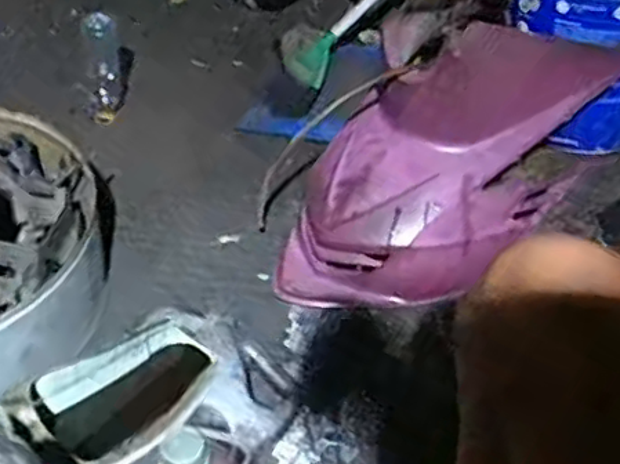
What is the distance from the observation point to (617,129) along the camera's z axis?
1.160m

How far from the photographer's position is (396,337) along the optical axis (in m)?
1.000

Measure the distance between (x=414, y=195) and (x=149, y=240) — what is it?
36.2 centimetres

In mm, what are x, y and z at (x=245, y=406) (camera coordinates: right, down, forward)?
(-68, 181, 817)

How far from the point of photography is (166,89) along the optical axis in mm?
1459

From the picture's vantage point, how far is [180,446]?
21.74 inches

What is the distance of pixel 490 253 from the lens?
0.984 meters

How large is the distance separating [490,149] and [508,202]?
71 mm

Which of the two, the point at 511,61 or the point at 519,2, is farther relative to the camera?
the point at 519,2

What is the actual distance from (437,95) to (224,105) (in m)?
0.573

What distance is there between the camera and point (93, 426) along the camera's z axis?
0.881 metres

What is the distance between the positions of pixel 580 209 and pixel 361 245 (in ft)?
1.075

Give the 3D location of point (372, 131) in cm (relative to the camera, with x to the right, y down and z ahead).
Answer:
(8.1, -13.1, 101.9)

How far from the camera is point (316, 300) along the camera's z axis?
101.0 centimetres

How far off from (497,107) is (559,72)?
0.095m

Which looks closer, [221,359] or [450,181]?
[221,359]

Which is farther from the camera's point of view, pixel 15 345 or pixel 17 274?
pixel 17 274

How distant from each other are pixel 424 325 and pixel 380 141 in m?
0.241

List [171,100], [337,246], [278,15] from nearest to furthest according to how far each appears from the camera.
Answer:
[337,246] < [171,100] < [278,15]

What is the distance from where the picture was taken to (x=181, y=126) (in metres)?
1.484

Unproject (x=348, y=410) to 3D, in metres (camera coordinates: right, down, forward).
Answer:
(0.044, 0.207, 0.916)

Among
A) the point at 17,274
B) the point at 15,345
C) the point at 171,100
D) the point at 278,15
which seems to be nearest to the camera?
the point at 15,345

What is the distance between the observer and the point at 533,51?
3.213 ft
